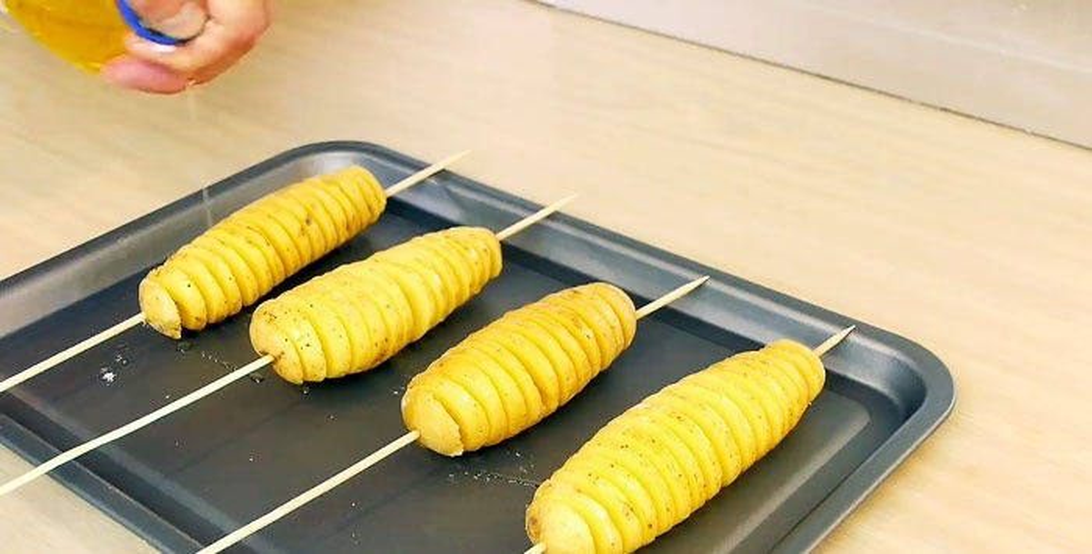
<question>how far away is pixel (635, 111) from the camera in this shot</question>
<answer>0.725m</answer>
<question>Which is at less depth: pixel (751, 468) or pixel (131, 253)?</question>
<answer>Pixel (751, 468)</answer>
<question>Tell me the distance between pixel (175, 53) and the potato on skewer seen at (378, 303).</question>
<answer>0.102m</answer>
